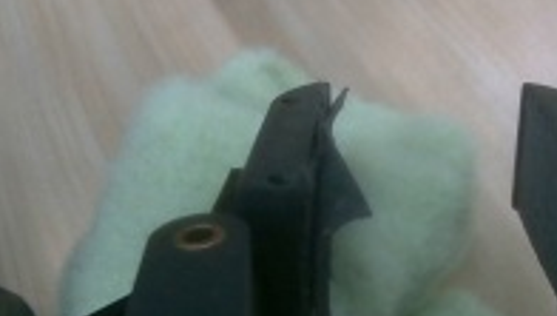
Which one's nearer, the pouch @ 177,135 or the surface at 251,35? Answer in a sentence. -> The closer one is the pouch @ 177,135.
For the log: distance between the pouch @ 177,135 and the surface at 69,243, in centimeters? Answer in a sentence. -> My estimate is 8.8 cm.
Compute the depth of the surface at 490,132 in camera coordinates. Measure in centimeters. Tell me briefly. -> Roughly 14.1 cm.
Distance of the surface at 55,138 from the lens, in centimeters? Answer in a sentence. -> I'd say 19.1 cm.
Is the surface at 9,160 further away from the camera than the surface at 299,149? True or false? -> true
